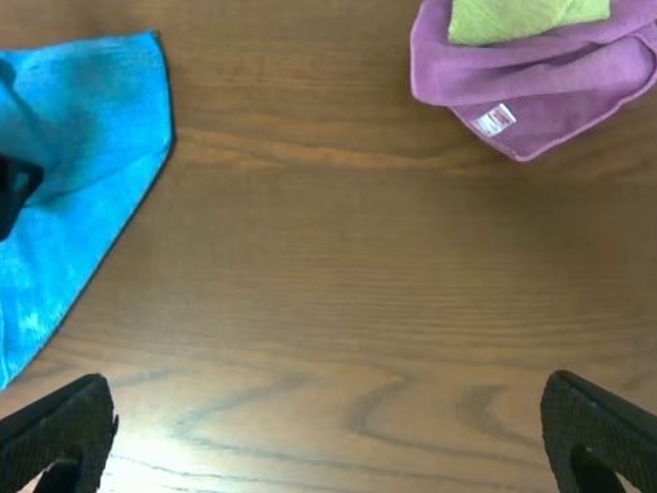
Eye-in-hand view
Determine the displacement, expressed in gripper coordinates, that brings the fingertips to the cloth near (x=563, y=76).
right: 20.4 cm; up: 4.6 cm; forward: 33.1 cm
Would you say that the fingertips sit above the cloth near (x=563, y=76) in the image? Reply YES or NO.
NO
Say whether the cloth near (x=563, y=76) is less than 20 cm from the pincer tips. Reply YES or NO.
NO
